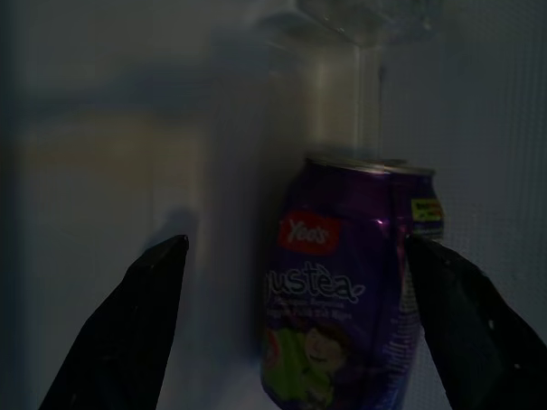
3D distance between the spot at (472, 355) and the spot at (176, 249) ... 0.073 m.
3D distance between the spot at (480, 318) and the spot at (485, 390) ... 0.014 m.
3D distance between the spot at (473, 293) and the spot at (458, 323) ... 0.008 m.
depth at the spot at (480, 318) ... 0.073 m.
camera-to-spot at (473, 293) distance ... 0.077 m.
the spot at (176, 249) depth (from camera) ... 0.096 m.
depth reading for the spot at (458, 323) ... 0.080 m.
